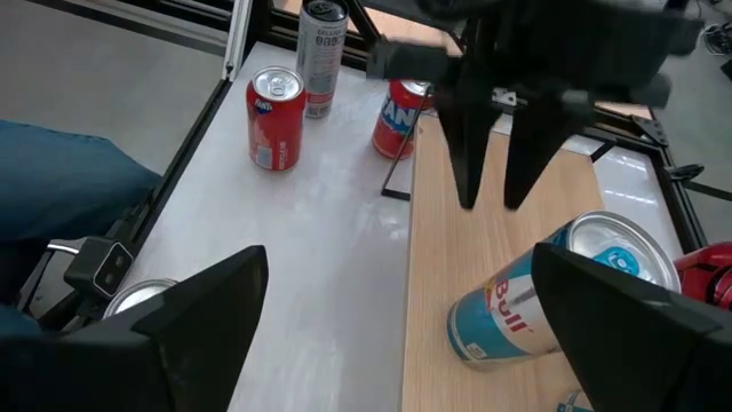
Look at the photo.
Along the tool axis, the red Fanta can near (705, 264) sits beyond the tool tip by 9.0 cm.
The remaining forward travel before the fingers are even with the wooden board near (463, 242) is 18.3 cm.
Taken left-right from the claw, the wooden board near (463, 242) is located 7.1 cm right.
Horizontally, the red Fanta can near (705, 264) is offset from the gripper to the right.
